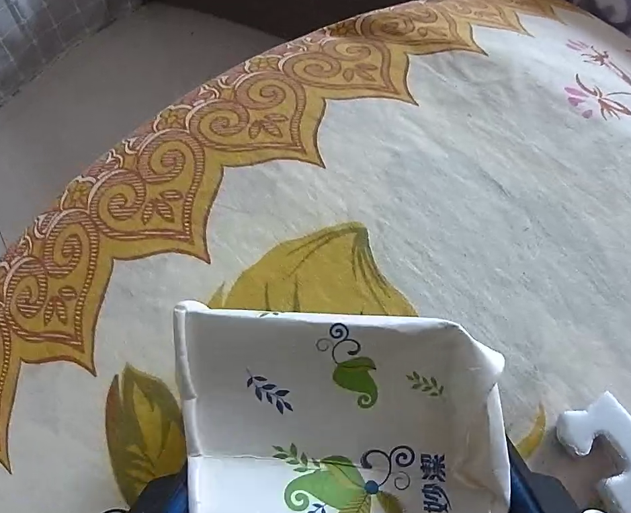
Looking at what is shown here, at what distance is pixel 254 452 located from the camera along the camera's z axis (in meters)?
0.09

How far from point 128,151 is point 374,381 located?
17.1 cm

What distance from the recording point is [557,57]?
20.5 centimetres

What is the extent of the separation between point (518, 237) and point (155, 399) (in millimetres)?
146

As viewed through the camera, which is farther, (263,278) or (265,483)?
(263,278)

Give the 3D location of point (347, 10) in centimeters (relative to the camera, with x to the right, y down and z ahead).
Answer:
(3.4, -35.0, 50.9)

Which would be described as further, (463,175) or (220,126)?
(220,126)

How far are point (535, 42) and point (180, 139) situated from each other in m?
0.22

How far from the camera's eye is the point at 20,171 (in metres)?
0.63

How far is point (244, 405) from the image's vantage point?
95 millimetres

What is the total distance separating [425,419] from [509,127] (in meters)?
0.15

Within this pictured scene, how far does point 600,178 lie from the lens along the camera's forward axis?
15.5 centimetres

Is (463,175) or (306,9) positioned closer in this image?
(463,175)

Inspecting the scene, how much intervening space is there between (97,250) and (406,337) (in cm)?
13.7

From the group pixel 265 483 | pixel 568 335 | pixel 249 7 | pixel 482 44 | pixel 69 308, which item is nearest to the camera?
pixel 265 483

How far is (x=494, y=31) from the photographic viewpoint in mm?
222

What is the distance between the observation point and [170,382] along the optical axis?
132mm

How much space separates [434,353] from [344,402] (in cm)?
2.5

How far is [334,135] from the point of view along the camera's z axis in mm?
182

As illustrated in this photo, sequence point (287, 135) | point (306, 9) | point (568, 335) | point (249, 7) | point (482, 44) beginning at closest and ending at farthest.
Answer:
point (568, 335)
point (287, 135)
point (482, 44)
point (306, 9)
point (249, 7)

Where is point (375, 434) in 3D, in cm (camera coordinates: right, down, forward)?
(1.5, 4.3, 9.4)

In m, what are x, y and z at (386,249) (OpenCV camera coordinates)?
(0.025, -0.003, 0.150)

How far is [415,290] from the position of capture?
140mm
